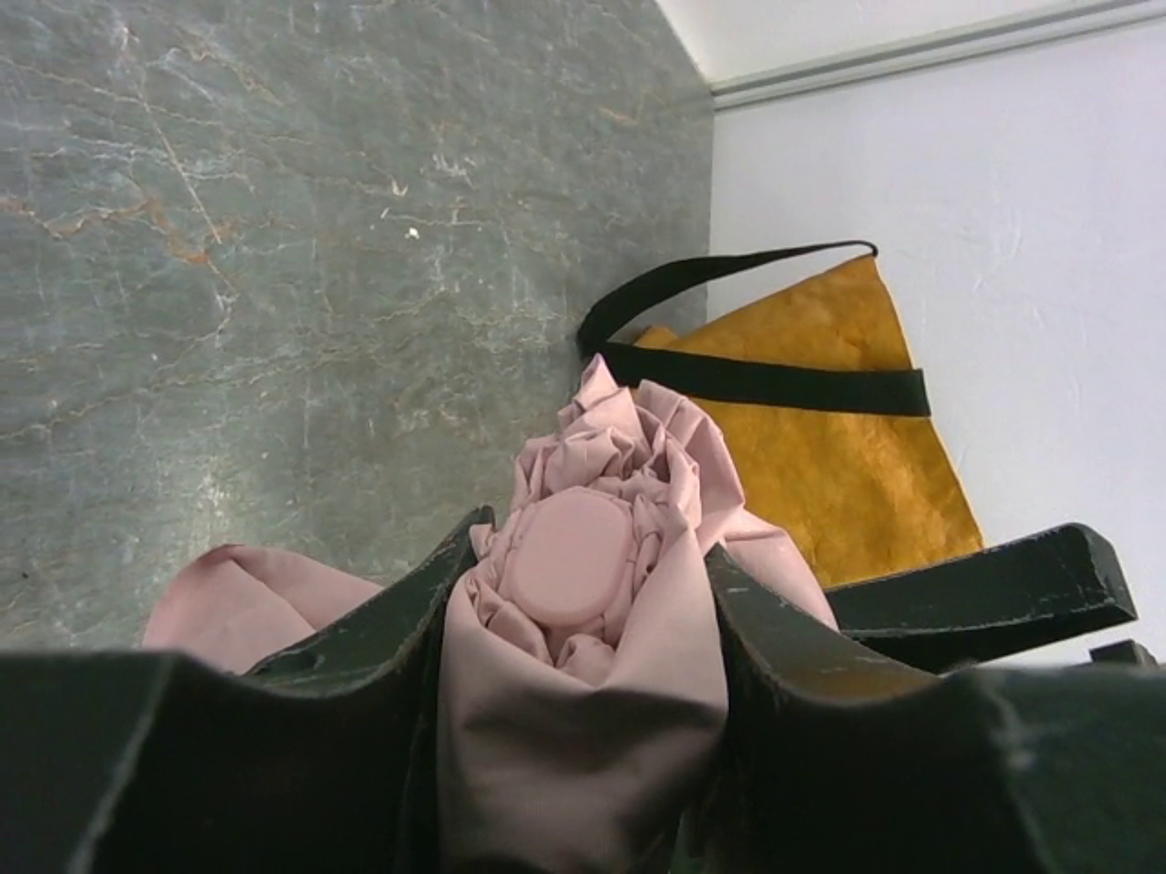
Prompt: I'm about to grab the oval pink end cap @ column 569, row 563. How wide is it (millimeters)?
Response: Roughly 16 mm.

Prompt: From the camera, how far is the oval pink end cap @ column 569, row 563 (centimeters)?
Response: The oval pink end cap @ column 569, row 563 sits about 10.4 cm away.

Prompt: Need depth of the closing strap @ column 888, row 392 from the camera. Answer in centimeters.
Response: That's 45.9 cm.

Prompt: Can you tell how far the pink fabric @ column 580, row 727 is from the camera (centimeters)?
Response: It's roughly 8.5 cm from the lens.

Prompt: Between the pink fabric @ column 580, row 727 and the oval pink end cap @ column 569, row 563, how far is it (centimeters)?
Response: Estimated: 2.5 cm.

